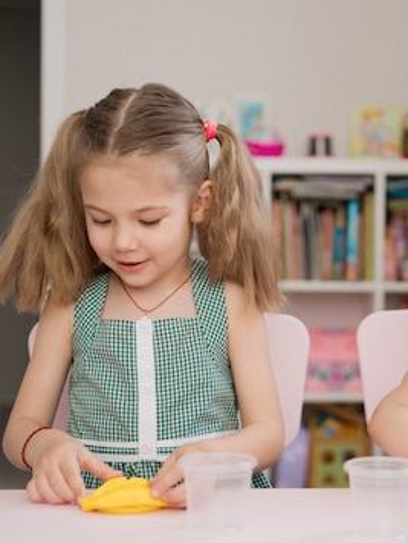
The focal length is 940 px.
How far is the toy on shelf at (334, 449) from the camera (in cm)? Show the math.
Endpoints: (338, 405), (338, 487)
Physical size ~ 30.9 cm
Apparent size = 487 - 405 = 82 px
Distance from the camera = focal length * physical size / apparent size = 940 * 30.9 / 82 = 354.2 cm
